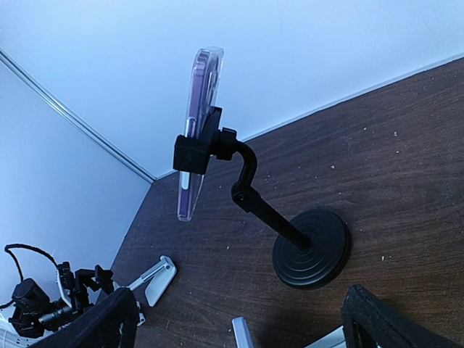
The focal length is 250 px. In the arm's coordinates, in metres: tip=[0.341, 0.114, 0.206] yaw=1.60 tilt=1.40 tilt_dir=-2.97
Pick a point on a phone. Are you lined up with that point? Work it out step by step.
Phone: at (208, 59)
Going straight down, the gripper lands at: (365, 345)
Gap right in the image ≈ 0.031 m (as if seen from straight overhead; perspective puts the point's pixel left of the landing spot)
Gap up in the image ≈ 0.123 m
Image right, in the arm's axes = (cos(yaw), sin(yaw)) = (cos(1.60), sin(1.60)) = (-0.029, 1.000)
Image up, in the arm's axes = (-sin(yaw), cos(yaw)) = (-1.000, -0.029)
Move = gap right × image right + gap up × image up = 0.031 × (-0.029, 1.000) + 0.123 × (-1.000, -0.029) = (-0.124, 0.027) m
Goal = tip + move = (0.341, 0.114) + (-0.124, 0.027) = (0.217, 0.141) m
Distance to move = √((-0.124)² + 0.027²) = 0.127 m
Lined up (within 0.02 m)? 0.127 ≥ 0.02, so no
